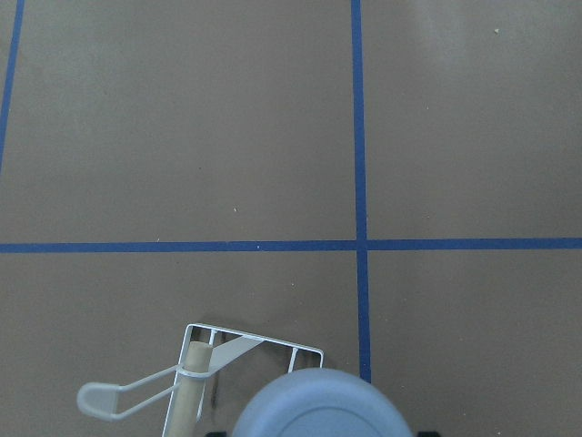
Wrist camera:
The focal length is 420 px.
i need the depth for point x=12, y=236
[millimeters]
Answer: about 453 millimeters
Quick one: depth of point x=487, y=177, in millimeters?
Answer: about 392 millimeters
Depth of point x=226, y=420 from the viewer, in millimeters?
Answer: about 391 millimeters
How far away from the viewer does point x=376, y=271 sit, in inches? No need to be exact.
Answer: about 15 inches
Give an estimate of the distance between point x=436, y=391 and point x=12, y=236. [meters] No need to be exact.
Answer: about 0.45 meters
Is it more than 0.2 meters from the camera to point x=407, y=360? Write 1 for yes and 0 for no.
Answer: 1
